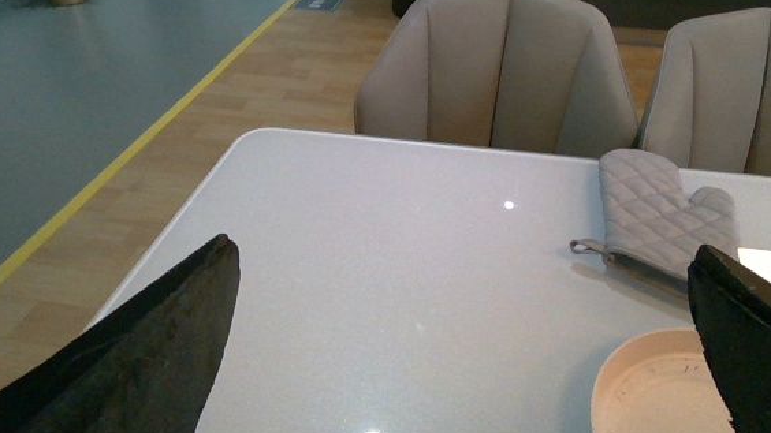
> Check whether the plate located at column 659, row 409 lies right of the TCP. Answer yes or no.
Yes.
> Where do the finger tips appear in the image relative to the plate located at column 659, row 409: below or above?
Above.
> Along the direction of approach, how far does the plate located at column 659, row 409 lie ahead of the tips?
Around 19.2 centimeters.
